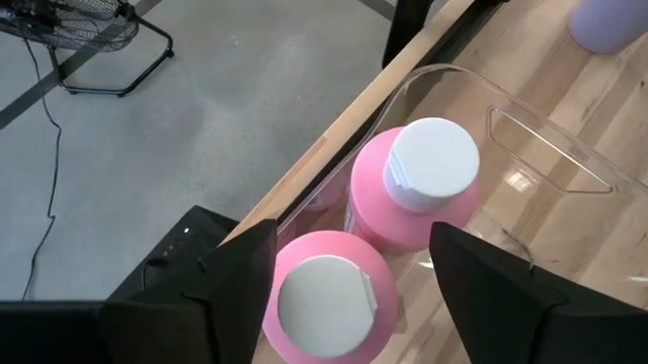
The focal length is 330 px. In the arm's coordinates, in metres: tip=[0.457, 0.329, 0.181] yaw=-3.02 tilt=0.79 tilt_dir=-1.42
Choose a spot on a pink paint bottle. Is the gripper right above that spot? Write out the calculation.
Pink paint bottle: pixel (412, 190)
Going straight down, the gripper lands at: (354, 251)
Offset right in the picture: about 0.016 m
Offset up in the picture: about 0.011 m
Picture right, in the arm's axes = (cos(yaw), sin(yaw)) = (cos(-3.02), sin(-3.02)) = (-0.993, -0.121)
Picture up, in the arm's axes = (-sin(yaw), cos(yaw)) = (0.121, -0.993)
Move = offset right * picture right + offset up * picture up = 0.016 * (-0.993, -0.121) + 0.011 * (0.121, -0.993) = (-0.015, -0.013) m
Target = tip + move = (0.457, 0.329) + (-0.015, -0.013) = (0.442, 0.316) m
Length of the move = sqrt((-0.015)^2 + (-0.013)^2) = 0.01985 m
Lined up (within 0.02 m)? 0.01985 < 0.02, so yes
